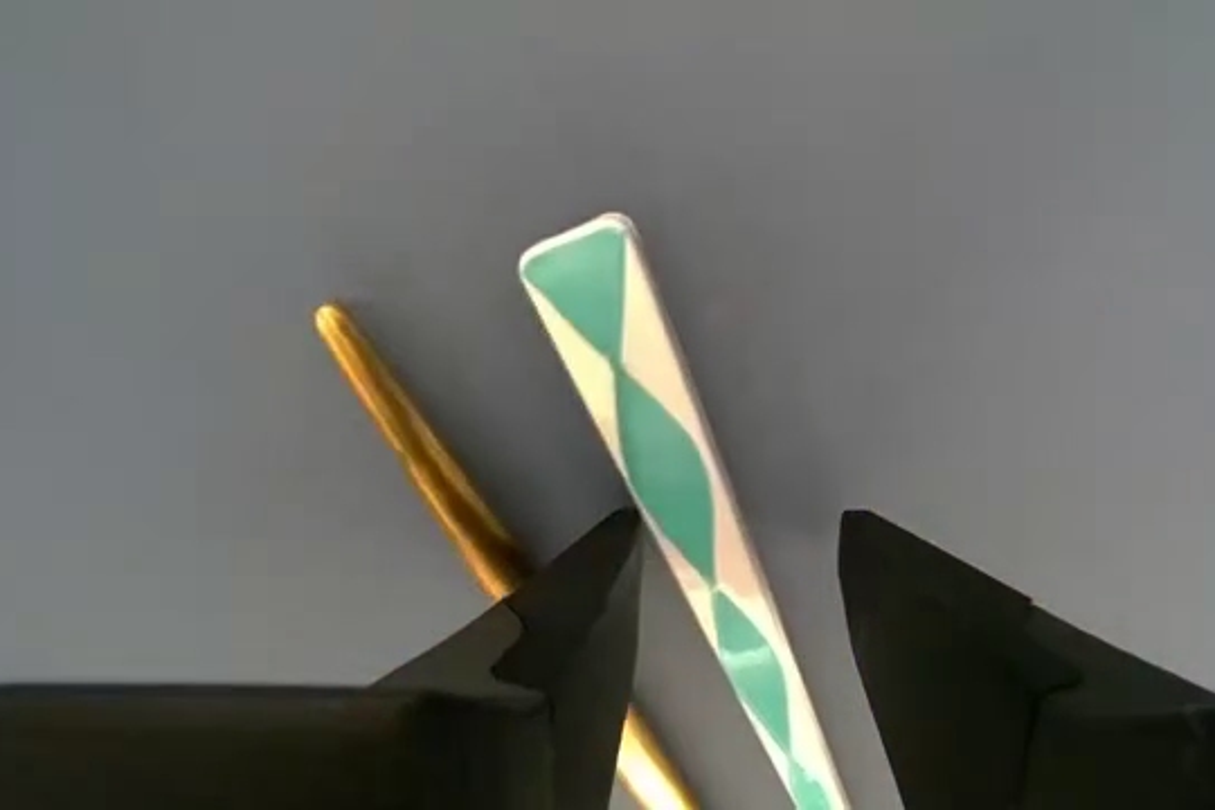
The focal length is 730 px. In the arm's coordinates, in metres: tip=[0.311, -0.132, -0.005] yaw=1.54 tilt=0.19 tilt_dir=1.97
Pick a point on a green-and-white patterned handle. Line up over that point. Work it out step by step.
Green-and-white patterned handle: at (662, 417)
Going straight down, the gripper lands at: (734, 533)
Offset right in the picture ≈ -0.011 m
Offset up in the picture ≈ 0.019 m
Picture right, in the arm's axes = (cos(yaw), sin(yaw)) = (cos(1.54), sin(1.54)) = (0.031, 1.000)
Picture up, in the arm's axes = (-sin(yaw), cos(yaw)) = (-1.000, 0.031)
Move = offset right × picture right + offset up × picture up = -0.011 × (0.031, 1.000) + 0.019 × (-1.000, 0.031) = (-0.019, -0.010) m
Goal = tip + move = (0.311, -0.132) + (-0.019, -0.010) = (0.292, -0.142) m
Length of the move = √((-0.019)² + (-0.010)²) = 0.021 m
Lined up to begin with (within 0.02 m)? 0.021 ≥ 0.02, so no
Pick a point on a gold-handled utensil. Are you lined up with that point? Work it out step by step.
Gold-handled utensil: at (406, 433)
Going straight down, the gripper lands at: (734, 533)
Offset right in the picture ≈ -0.047 m
Offset up in the picture ≈ 0.018 m
Picture right, in the arm's axes = (cos(yaw), sin(yaw)) = (cos(1.54), sin(1.54)) = (0.031, 1.000)
Picture up, in the arm's axes = (-sin(yaw), cos(yaw)) = (-1.000, 0.031)
Move = offset right × picture right + offset up × picture up = -0.047 × (0.031, 1.000) + 0.018 × (-1.000, 0.031) = (-0.019, -0.046) m
Goal = tip + move = (0.311, -0.132) + (-0.019, -0.046) = (0.292, -0.178) m
Length of the move = √((-0.019)² + (-0.046)²) = 0.050 m
Lined up (within 0.02 m)? 0.050 ≥ 0.02, so no
